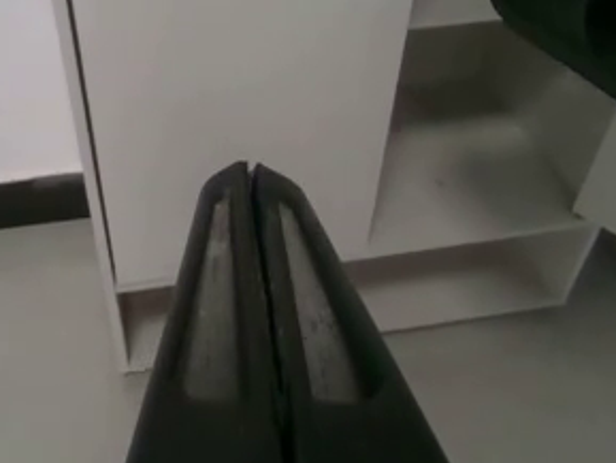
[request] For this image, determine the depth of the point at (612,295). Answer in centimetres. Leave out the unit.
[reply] 86.7
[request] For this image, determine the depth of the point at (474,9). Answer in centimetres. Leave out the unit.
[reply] 60.8
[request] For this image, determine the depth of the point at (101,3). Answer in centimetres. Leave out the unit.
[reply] 44.3
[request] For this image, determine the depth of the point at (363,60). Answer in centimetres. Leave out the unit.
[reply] 54.1
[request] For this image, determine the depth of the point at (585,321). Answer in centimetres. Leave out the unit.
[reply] 83.5
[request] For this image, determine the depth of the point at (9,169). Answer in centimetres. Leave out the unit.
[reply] 77.7
